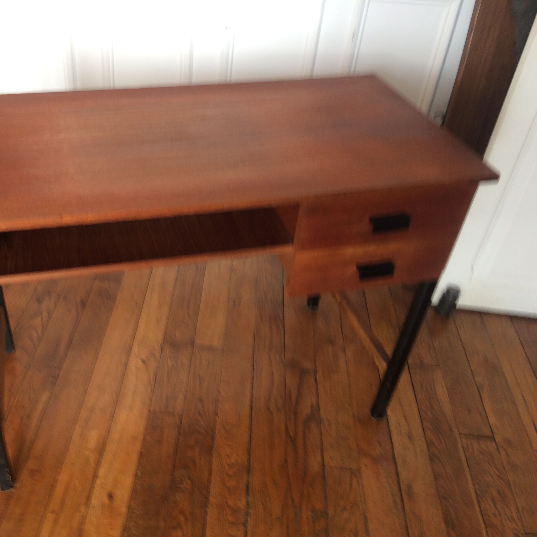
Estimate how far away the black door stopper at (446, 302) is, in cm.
193.8
